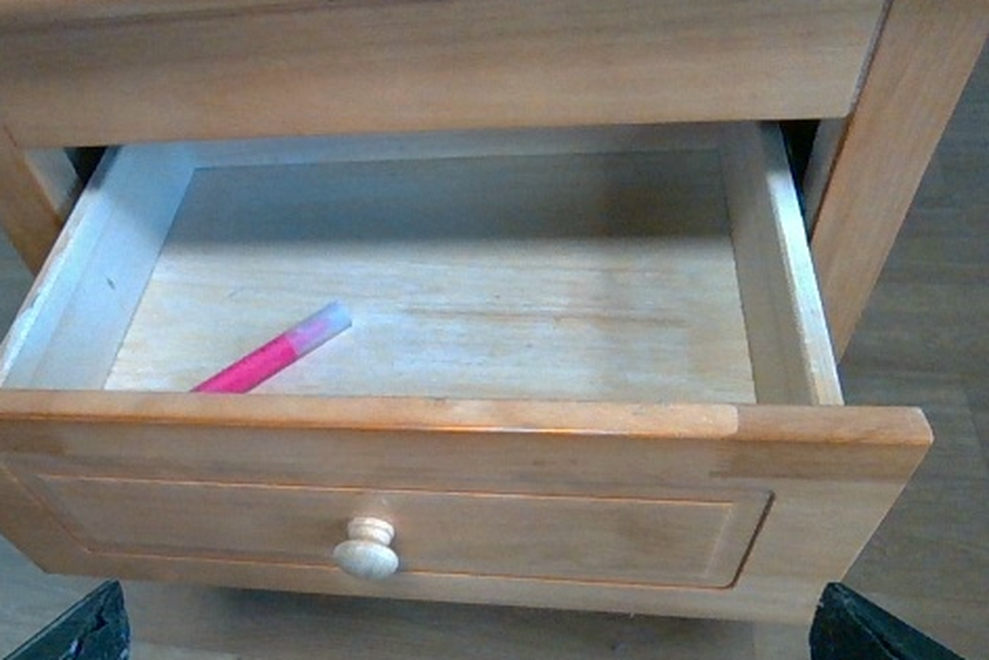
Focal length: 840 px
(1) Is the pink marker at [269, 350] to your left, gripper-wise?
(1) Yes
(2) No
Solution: 1
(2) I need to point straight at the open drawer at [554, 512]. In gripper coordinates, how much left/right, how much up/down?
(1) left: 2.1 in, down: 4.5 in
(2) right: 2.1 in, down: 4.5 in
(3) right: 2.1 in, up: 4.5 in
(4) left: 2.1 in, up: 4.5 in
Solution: 2
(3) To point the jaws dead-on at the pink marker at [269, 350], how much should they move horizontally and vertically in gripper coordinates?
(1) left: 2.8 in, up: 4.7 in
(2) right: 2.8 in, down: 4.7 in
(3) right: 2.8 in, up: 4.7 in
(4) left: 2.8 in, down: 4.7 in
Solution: 4
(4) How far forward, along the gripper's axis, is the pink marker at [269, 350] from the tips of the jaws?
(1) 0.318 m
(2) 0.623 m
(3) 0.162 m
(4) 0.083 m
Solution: 1
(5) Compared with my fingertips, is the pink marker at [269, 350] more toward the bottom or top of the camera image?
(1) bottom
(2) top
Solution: 2
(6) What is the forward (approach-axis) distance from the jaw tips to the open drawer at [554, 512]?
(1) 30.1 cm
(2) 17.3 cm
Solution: 2
